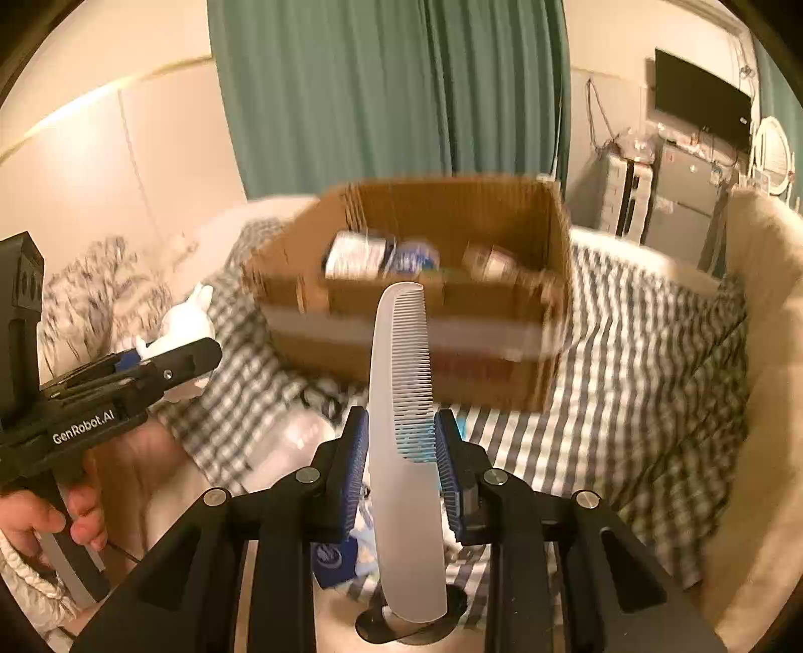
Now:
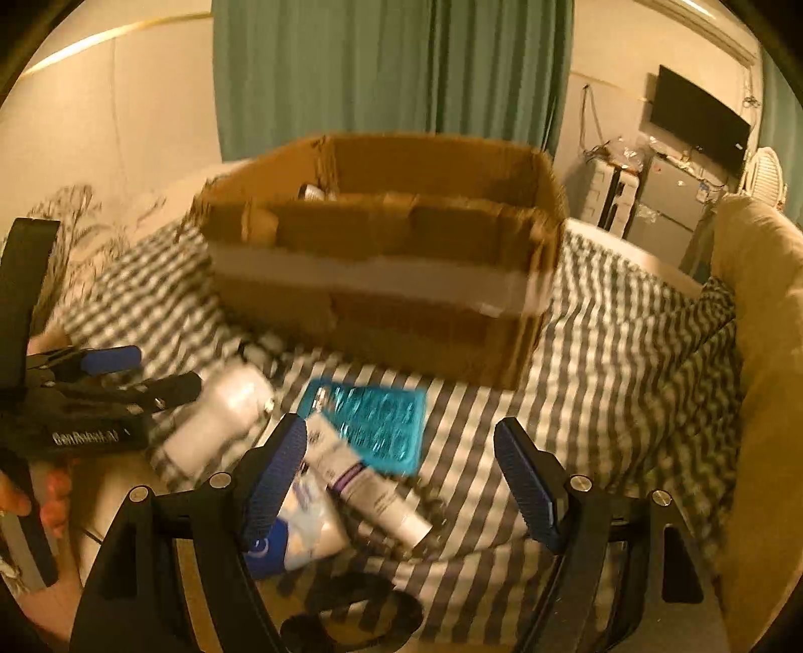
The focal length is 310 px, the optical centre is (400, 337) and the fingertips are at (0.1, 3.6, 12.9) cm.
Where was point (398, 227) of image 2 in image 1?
[434, 298]
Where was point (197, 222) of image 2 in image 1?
[251, 289]
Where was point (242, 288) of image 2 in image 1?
[297, 343]
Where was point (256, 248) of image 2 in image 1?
[310, 313]
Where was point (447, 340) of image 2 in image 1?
[481, 378]
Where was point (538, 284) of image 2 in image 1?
[551, 332]
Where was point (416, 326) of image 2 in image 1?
[455, 370]
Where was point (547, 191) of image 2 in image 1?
[557, 235]
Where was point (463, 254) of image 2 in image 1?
[488, 313]
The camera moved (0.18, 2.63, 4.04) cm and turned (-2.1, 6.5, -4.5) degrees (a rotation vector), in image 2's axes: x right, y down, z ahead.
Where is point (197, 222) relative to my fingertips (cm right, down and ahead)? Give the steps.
In image 1: (251, 289)
Lens distortion: too large to triangulate
Depth by eye ≈ 18.3 cm
Right of the camera ≈ -15.2 cm
Down from the camera ≈ -8.5 cm
From the fingertips = (right, down, depth) - fingertips = (-15.2, -8.5, 18.3) - (0.1, 3.6, 12.9) = (-15.3, -12.1, 5.4) cm
Would closing now pinch that exact spot? no
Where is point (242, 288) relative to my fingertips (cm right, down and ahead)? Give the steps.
In image 1: (297, 343)
Lens distortion: too large to triangulate
Depth by eye ≈ 23.1 cm
Right of the camera ≈ -13.2 cm
Down from the camera ≈ -4.0 cm
From the fingertips = (right, down, depth) - fingertips = (-13.2, -4.0, 23.1) - (0.1, 3.6, 12.9) = (-13.3, -7.6, 10.2) cm
Would closing now pinch that exact spot? no
